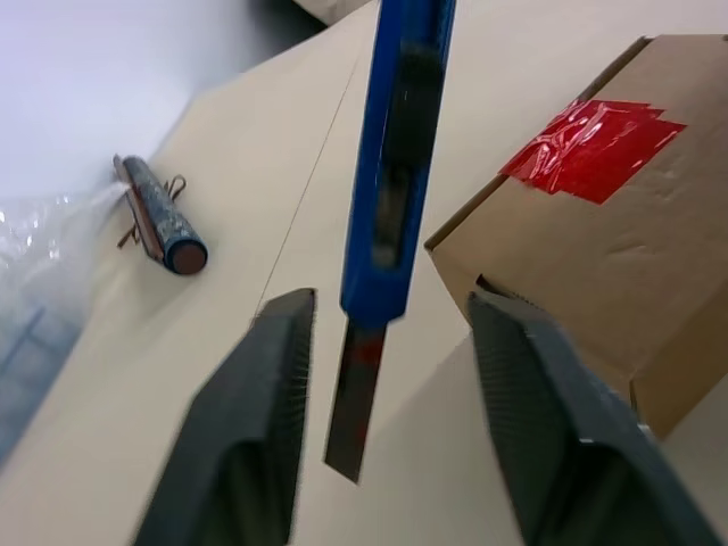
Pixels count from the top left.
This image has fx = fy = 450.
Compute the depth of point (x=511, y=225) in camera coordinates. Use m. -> 0.163
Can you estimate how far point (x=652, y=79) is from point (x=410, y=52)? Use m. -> 0.140
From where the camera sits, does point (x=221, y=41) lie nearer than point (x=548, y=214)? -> no
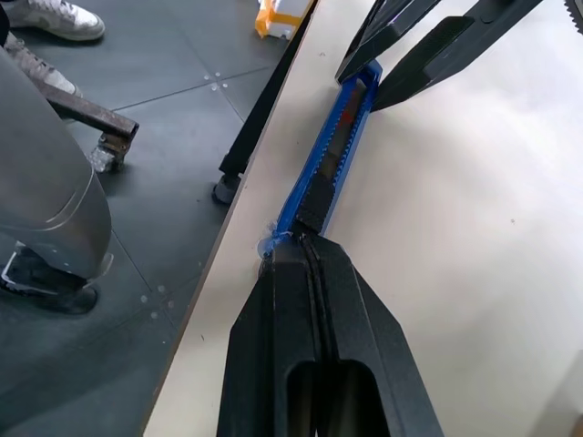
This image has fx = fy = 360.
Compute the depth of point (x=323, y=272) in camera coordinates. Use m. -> 0.073
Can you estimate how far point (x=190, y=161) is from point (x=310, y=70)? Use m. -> 0.845
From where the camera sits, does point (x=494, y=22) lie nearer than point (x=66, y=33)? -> yes
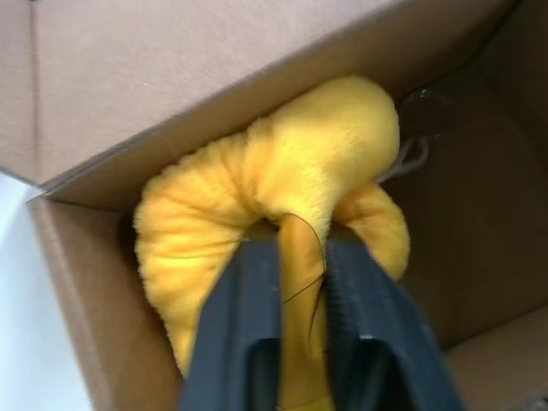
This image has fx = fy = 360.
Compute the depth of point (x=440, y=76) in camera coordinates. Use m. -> 0.122
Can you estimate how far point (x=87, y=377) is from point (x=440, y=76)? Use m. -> 0.134
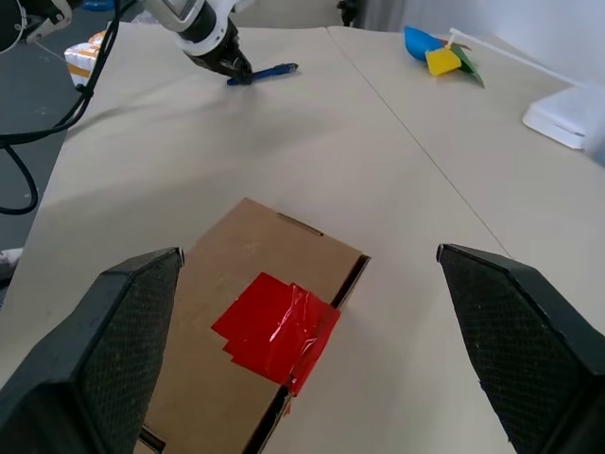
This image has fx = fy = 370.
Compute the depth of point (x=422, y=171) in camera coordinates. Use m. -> 0.405
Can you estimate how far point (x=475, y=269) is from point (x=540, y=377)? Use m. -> 0.026
